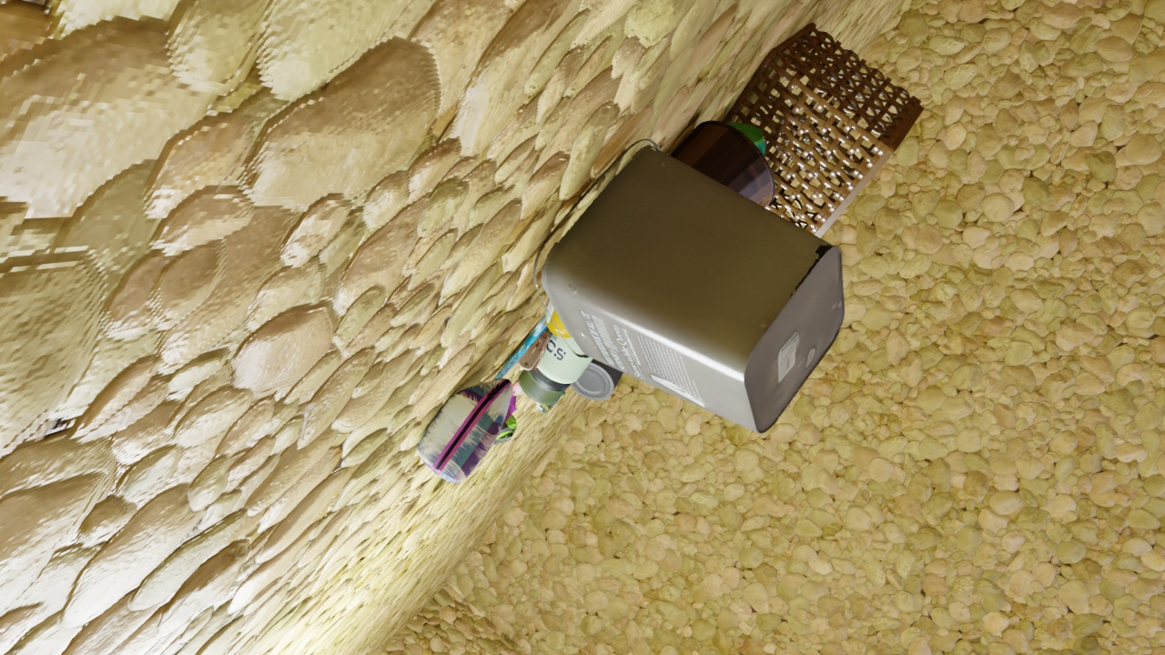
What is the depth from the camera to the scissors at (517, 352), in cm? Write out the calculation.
Edge pixels: (546, 320), (497, 379)
Real size across the line of sight ≈ 9.6 cm
Apparent size = sqrt((546 - 497)^2 + (379 - 320)^2) = 77 px
Focal length ≈ 840 px
Distance = focal length * real size / apparent size = 840 * 9.6 / 77 = 104.7 cm
